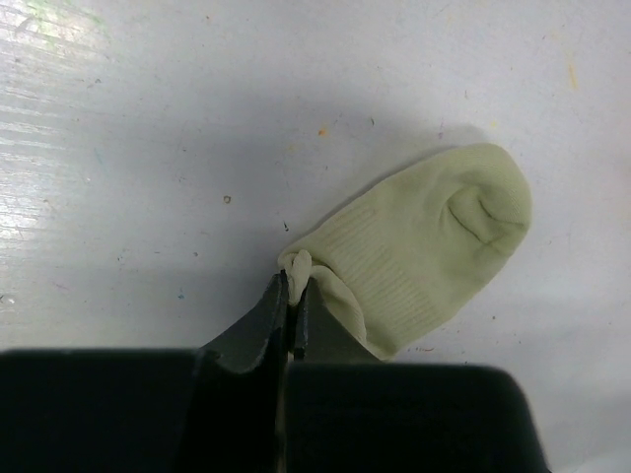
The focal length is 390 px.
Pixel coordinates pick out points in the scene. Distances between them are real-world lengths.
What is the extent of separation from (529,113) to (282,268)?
14.4 centimetres

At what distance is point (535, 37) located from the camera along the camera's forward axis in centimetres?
17.5

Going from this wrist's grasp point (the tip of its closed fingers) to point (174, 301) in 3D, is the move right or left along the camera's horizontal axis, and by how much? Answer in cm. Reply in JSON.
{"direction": "left", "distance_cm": 4.6}

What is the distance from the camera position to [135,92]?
0.382ft

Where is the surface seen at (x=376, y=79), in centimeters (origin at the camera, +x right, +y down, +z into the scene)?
(2.4, -6.2, 14.8)

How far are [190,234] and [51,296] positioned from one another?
0.048 meters

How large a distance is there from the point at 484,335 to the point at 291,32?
19.7 centimetres

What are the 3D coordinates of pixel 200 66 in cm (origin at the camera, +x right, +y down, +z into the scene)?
(-3.6, -5.5, 12.2)

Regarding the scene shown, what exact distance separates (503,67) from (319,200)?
0.105 m

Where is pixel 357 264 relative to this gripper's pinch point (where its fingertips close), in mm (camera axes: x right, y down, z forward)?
(25, -7, 18)

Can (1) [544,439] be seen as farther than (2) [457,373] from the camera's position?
Yes

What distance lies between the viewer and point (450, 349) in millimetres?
221

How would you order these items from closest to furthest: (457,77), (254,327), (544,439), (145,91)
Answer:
(254,327) → (145,91) → (457,77) → (544,439)

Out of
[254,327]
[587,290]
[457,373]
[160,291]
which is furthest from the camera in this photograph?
[587,290]

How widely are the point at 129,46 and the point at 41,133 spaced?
0.117 ft

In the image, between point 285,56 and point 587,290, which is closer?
point 285,56

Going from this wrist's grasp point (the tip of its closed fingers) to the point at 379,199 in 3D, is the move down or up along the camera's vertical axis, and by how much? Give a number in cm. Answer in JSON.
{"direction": "up", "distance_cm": 3.4}

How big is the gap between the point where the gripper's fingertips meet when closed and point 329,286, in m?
0.015

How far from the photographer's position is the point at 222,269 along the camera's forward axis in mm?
147

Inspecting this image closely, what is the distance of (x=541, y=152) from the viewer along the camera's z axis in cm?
20.1

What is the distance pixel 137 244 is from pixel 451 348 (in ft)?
0.581

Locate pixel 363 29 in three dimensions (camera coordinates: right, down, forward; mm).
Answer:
(18, -77, 140)

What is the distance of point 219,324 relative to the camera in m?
0.154

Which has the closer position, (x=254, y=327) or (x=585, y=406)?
(x=254, y=327)

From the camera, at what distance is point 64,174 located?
0.379ft

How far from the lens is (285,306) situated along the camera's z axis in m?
0.110

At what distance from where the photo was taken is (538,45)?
6.96 inches
